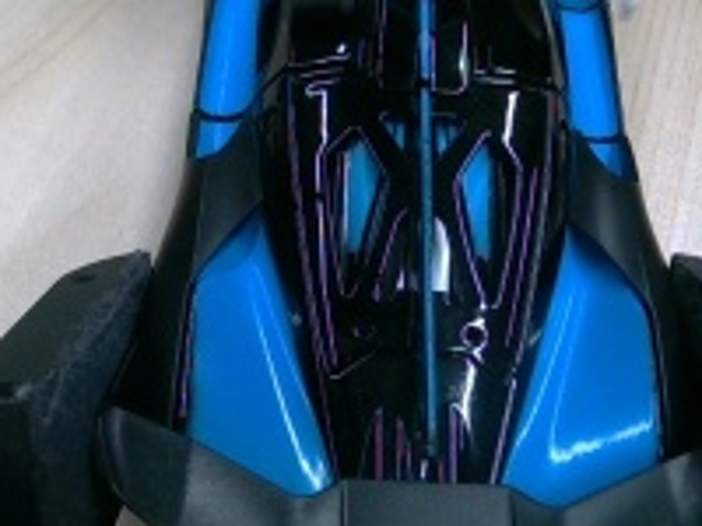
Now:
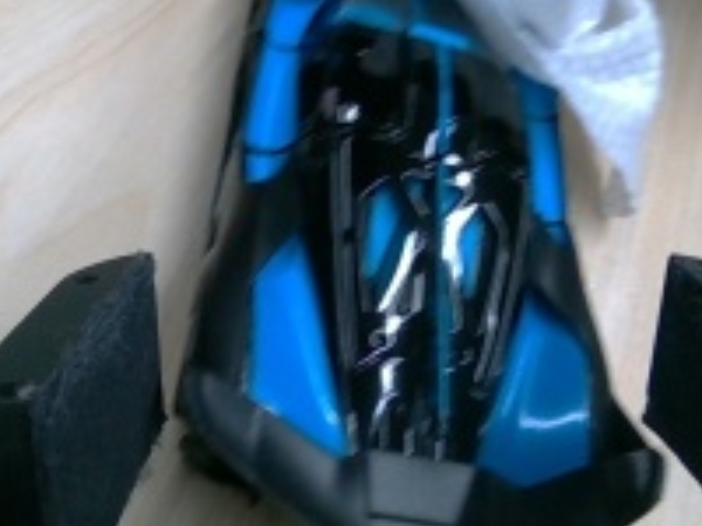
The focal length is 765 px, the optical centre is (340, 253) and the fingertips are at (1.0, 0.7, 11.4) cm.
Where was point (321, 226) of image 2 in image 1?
[283, 198]
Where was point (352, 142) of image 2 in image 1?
[321, 88]
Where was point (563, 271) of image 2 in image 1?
[616, 202]
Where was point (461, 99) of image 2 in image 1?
[450, 5]
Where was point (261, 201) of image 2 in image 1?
[203, 180]
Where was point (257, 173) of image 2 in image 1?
[212, 145]
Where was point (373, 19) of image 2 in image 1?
out of view
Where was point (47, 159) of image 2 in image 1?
[13, 166]
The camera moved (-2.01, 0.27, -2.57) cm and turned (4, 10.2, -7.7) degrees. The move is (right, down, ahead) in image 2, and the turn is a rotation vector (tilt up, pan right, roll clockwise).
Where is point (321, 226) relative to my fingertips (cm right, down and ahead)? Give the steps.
In image 1: (283, 198)
Lens distortion: small
Corrected for the turn = (283, 198) rotated by (-4, -10.2, 7.7) degrees = (148, 234)
Shift in x = 148 - 321 = -173 px
Pixels from centre = 148 - 340 = -192 px
Depth = (focal length × move right - pixels from centre × move ahead) / shift = (765 × (-2.01) - (-192) × (-2.57)) / (-173) = (-1537.65 - 493.44) / (-173) = -2031.09 / (-173) = 11.7 cm
Right of the camera = (x - centre x) × depth / focal length = (321 - 340) × 11.7 / 765 = -0.3 cm
Down from the camera = (y - centre y) × depth / focal length = (226 - 253) × 11.7 / 765 = -0.4 cm
Offset = (right, down, depth) - fingertips = (-0.3, -0.4, 11.7) - (1.0, 0.7, 11.4) = (-1.3, -1.1, 0.3) cm
If I closed now, would that point be between the fingertips? maybe
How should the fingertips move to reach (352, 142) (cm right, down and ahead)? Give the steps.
In image 1: (321, 88)
Lens distortion: small
Corrected for the turn = (321, 88) rotated by (-4, -10.2, 7.7) degrees = (203, 130)
Shift in x = 203 - 352 = -149 px
Pixels from centre = 203 - 340 = -137 px
Depth = (focal length × move right - pixels from centre × move ahead) / shift = (765 × (-2.01) - (-137) × (-2.57)) / (-149) = (-1537.65 - 352.09) / (-149) = -1889.74 / (-149) = 12.7 cm
Right of the camera = (x - centre x) × depth / focal length = (352 - 340) × 12.7 / 765 = 0.2 cm
Down from the camera = (y - centre y) × depth / focal length = (142 - 253) × 12.7 / 765 = -1.8 cm
Offset = (right, down, depth) - fingertips = (0.2, -1.8, 12.7) - (1.0, 0.7, 11.4) = (-0.8, -2.5, 1.3) cm
If I closed now, would that point be between the fingertips? no
